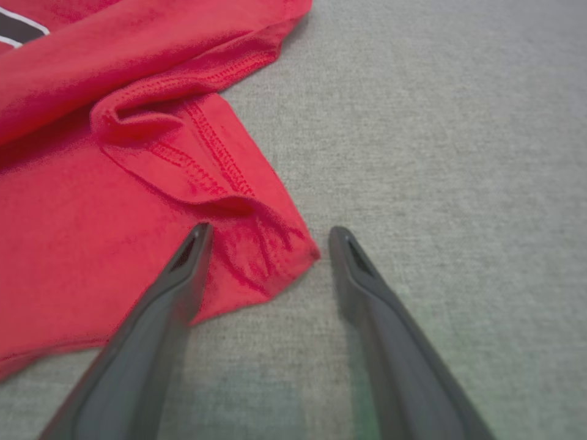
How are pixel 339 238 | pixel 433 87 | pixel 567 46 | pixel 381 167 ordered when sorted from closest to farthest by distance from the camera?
1. pixel 339 238
2. pixel 381 167
3. pixel 433 87
4. pixel 567 46

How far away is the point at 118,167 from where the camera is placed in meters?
0.104

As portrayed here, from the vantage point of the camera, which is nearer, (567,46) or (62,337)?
(62,337)

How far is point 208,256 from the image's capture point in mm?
92

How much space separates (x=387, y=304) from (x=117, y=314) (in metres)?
0.075

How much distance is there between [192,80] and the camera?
0.120m

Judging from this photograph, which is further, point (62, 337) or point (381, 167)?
point (381, 167)

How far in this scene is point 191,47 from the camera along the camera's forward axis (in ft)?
0.405

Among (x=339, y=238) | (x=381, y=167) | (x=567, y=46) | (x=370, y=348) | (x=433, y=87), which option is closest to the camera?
(x=370, y=348)

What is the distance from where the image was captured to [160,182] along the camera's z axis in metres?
0.100

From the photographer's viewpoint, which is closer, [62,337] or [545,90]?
[62,337]

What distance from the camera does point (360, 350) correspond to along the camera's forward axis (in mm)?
83

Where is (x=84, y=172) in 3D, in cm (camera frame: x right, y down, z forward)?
(-7.5, -1.7, 10.2)

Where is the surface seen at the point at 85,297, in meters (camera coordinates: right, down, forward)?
(-0.062, 0.023, 0.085)

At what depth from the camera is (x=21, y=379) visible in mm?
74

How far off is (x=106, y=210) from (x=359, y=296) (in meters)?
0.084

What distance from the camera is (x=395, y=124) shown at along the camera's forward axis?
0.130m

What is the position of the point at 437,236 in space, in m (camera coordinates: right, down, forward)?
(0.048, 0.005, 0.102)

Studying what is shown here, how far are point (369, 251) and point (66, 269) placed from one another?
9.6 centimetres

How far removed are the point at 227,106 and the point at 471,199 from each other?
0.102 m

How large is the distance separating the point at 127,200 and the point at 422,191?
4.11 inches

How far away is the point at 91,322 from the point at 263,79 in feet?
0.403

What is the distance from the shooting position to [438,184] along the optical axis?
0.113m
